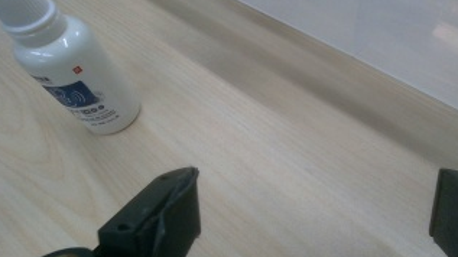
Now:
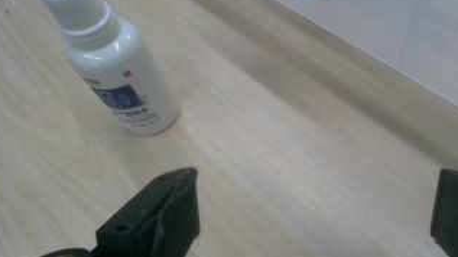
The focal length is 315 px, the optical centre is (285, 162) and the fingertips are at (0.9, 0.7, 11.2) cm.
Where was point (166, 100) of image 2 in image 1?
[124, 97]
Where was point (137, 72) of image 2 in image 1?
[88, 67]
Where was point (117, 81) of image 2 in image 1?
[68, 78]
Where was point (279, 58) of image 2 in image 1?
[239, 52]
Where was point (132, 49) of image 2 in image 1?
[81, 45]
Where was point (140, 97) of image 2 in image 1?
[95, 94]
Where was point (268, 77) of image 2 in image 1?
[227, 71]
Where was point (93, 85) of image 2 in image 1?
[44, 83]
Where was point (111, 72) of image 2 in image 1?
[61, 69]
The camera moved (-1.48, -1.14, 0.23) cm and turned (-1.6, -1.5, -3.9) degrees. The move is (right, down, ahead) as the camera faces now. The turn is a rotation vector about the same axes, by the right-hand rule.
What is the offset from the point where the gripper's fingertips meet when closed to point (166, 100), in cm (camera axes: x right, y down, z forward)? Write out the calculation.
In image 1: (124, 97)
Lens distortion: small
Corrected for the turn = (124, 97) rotated by (1.6, 1.5, 3.9) degrees = (138, 78)
Disparity in x = 138 - 166 = -28 px
Pixels from centre = 138 - 285 = -147 px
Depth = (focal length · move right - pixels from centre · move ahead) / disparity = (315 · (-1.48) - (-147) · 0.23) / (-28) = (-466.2 - (-33.81)) / (-28) = -432.39 / (-28) = 15.4 cm
Right of the camera = (x - centre x) · depth / focal length = (166 - 285) · 15.4 / 315 = -5.8 cm
Down from the camera = (y - centre y) · depth / focal length = (100 - 162) · 15.4 / 315 = -3.0 cm
Offset = (right, down, depth) - fingertips = (-5.8, -3.0, 15.4) - (0.9, 0.7, 11.2) = (-6.7, -3.7, 4.2) cm
Between the fingers? no
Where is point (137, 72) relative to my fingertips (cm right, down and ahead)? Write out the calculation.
In image 1: (88, 67)
Lens distortion: small
Corrected for the turn = (88, 67) rotated by (1.6, 1.5, 3.9) degrees = (105, 46)
Disparity in x = 105 - 137 = -32 px
Pixels from centre = 105 - 285 = -180 px
Depth = (focal length · move right - pixels from centre · move ahead) / disparity = (315 · (-1.48) - (-180) · 0.23) / (-32) = (-466.2 - (-41.4)) / (-32) = -424.8 / (-32) = 13.3 cm
Right of the camera = (x - centre x) · depth / focal length = (137 - 285) · 13.3 / 315 = -6.2 cm
Down from the camera = (y - centre y) · depth / focal length = (72 - 162) · 13.3 / 315 = -3.8 cm
Offset = (right, down, depth) - fingertips = (-6.2, -3.8, 13.3) - (0.9, 0.7, 11.2) = (-7.1, -4.5, 2.1) cm
Between the fingers? no
